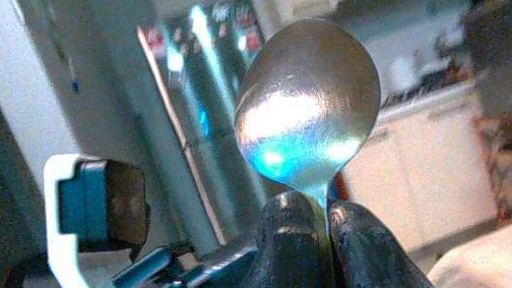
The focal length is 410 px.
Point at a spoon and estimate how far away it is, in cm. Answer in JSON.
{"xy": [308, 106], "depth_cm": 11.7}
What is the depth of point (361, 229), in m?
0.078
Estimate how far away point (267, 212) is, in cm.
9.1
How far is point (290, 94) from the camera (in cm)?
11.9
